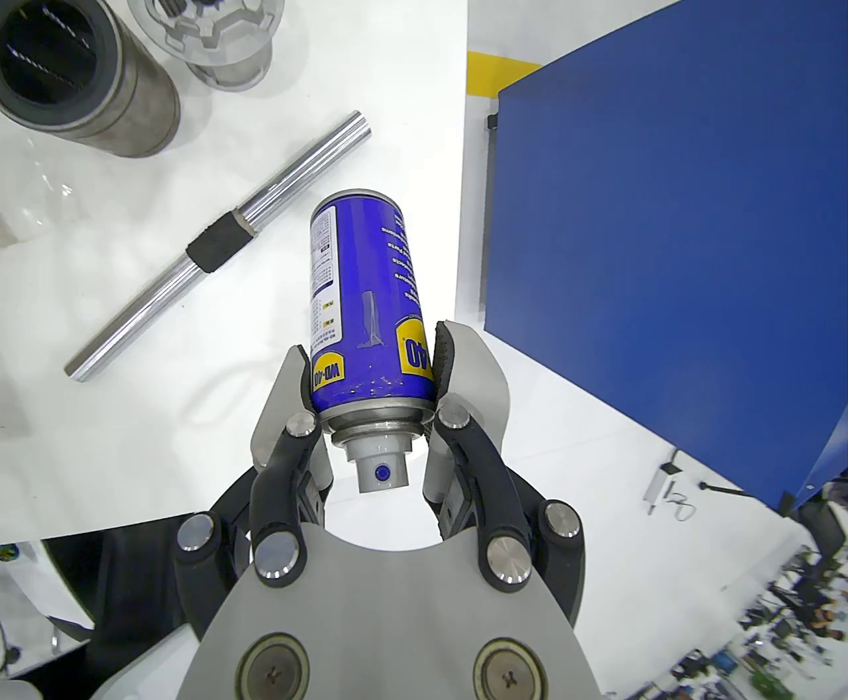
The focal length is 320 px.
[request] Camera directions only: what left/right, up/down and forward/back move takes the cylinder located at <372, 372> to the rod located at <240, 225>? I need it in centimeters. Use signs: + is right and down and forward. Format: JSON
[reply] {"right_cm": -8.1, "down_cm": -7.4, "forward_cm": 7.4}
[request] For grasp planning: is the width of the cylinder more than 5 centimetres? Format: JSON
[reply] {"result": false}
